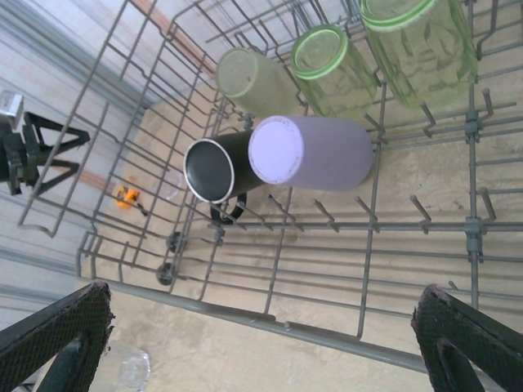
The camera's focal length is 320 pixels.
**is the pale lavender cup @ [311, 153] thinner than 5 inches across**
yes

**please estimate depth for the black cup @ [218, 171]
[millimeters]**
Maybe 383 millimeters.

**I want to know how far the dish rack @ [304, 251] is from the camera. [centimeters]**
It's roughly 39.9 centimeters from the lens.

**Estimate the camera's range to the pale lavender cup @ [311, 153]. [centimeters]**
27.5 centimeters, roughly.

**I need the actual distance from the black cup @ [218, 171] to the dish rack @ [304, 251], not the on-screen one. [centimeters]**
Looks like 14.3 centimeters.

